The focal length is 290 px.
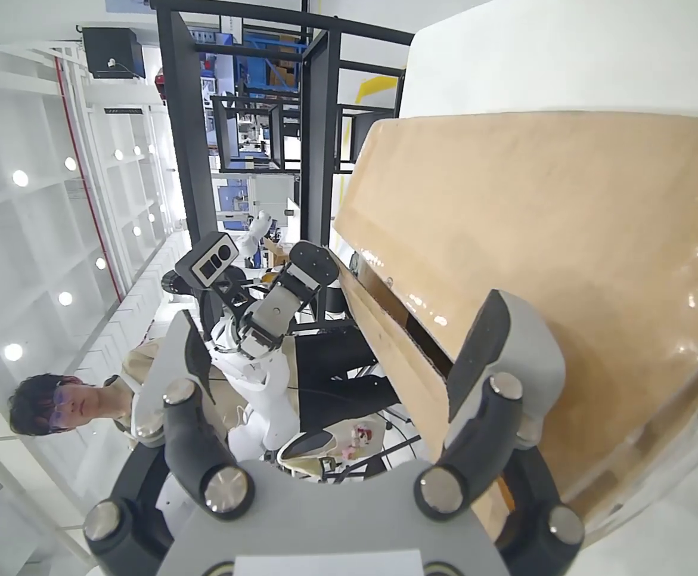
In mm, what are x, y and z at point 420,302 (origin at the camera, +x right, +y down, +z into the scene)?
(41, 11, 169)

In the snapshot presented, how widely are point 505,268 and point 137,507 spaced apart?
0.514 feet

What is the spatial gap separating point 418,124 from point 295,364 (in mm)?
903

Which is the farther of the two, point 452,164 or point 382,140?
point 382,140

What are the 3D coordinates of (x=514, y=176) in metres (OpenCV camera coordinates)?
(0.081, -0.054, 0.138)

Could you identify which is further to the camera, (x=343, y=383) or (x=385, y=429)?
(x=385, y=429)

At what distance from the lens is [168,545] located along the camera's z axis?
66mm

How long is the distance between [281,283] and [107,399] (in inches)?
37.51

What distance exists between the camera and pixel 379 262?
219 mm

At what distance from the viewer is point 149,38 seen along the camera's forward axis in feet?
9.44

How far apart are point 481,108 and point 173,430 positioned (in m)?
0.44

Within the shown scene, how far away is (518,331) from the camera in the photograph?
78mm

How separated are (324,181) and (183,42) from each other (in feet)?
1.44

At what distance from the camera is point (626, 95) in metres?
0.21

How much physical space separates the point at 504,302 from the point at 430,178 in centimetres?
13.5

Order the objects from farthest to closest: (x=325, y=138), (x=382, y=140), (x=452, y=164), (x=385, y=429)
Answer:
(x=385, y=429), (x=325, y=138), (x=382, y=140), (x=452, y=164)

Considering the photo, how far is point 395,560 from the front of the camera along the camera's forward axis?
5.3cm

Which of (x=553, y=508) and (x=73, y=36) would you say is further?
(x=73, y=36)

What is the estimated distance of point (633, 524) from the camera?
22.8 cm

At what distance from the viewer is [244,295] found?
0.35 meters

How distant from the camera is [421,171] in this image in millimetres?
205

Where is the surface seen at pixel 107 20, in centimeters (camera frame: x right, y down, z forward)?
(-248.4, -274.4, 258.9)

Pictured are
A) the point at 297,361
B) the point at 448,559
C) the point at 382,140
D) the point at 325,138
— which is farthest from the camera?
the point at 297,361
